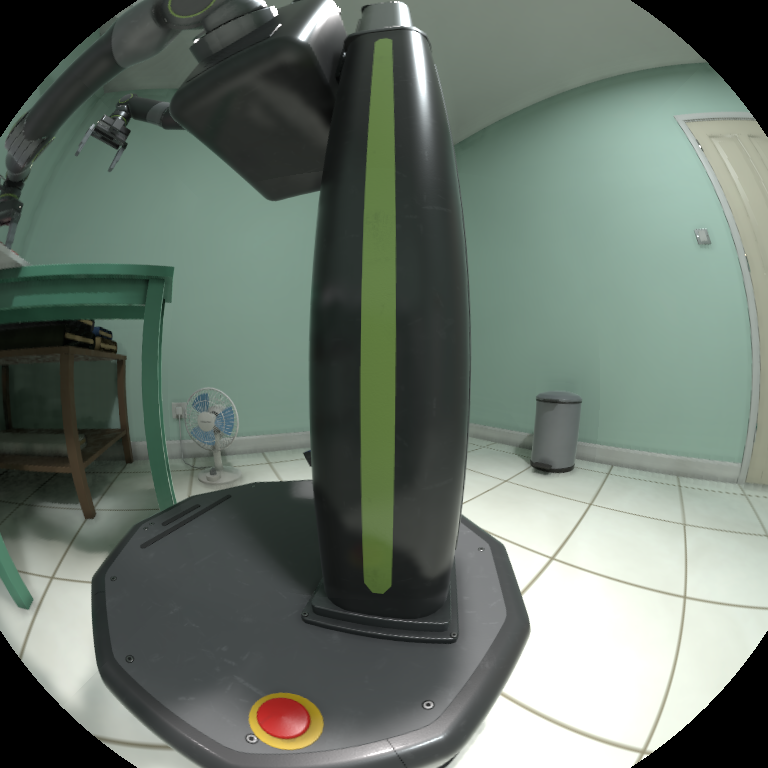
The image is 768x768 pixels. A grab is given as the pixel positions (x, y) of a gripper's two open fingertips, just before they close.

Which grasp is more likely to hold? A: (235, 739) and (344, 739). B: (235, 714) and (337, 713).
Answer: B

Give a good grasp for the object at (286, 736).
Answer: [[247, 737], [322, 702]]

